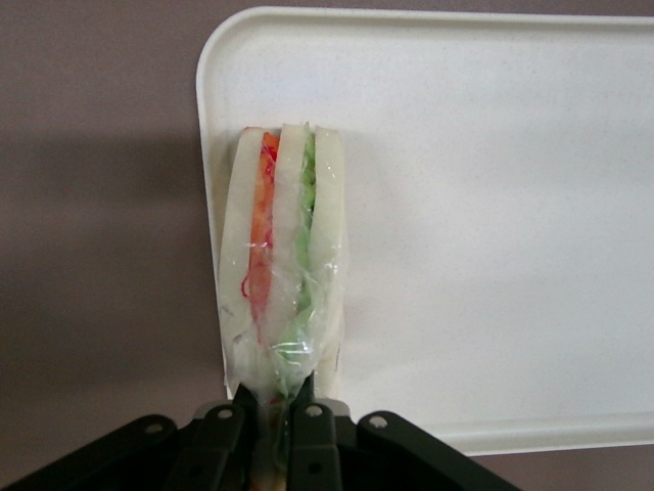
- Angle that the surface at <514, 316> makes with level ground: 0°
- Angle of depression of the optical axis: 70°
